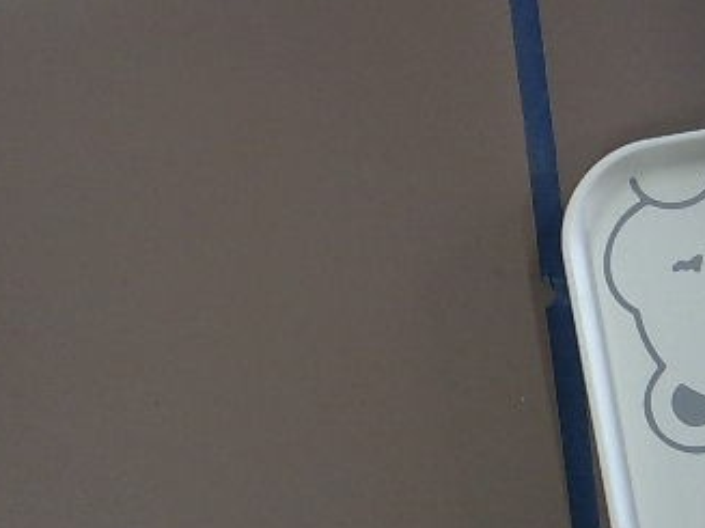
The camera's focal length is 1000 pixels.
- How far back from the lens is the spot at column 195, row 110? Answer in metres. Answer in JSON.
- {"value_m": 0.362}
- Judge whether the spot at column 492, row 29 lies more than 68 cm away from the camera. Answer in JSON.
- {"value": false}
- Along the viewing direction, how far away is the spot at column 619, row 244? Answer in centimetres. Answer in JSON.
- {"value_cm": 34.8}
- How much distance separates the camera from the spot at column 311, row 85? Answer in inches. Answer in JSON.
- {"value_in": 14.2}
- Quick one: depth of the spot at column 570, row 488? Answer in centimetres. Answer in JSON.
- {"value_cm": 35.0}
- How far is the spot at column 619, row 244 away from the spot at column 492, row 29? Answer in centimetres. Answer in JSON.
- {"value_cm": 8.8}
